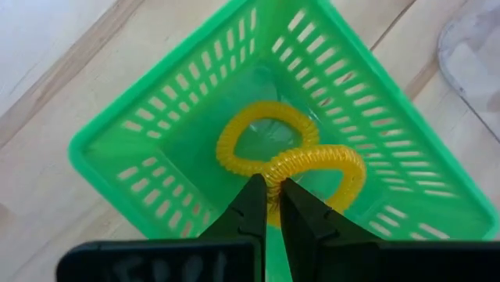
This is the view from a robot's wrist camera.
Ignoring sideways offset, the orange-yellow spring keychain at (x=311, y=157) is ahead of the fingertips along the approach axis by 0.006 metres.
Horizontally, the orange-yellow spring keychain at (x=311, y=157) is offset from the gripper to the right.
